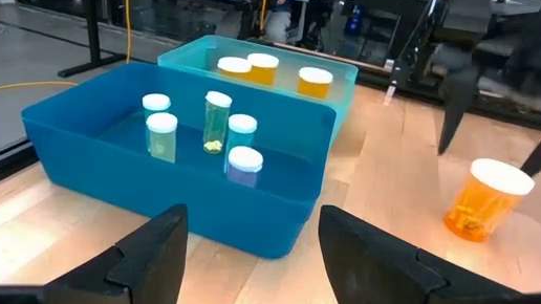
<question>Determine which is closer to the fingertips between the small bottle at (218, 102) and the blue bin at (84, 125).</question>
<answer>The small bottle.</answer>
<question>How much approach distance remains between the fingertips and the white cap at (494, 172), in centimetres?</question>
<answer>Approximately 17.4 centimetres.</answer>
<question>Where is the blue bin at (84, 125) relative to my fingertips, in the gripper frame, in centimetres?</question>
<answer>15.8 centimetres left; 2.9 centimetres down; 25.4 centimetres forward.</answer>
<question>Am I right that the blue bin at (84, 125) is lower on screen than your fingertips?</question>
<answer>No.</answer>
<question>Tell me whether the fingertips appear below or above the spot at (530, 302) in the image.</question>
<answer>Above.</answer>
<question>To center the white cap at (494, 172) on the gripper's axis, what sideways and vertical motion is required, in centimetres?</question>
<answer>22.3 centimetres right; 5.0 centimetres down.</answer>
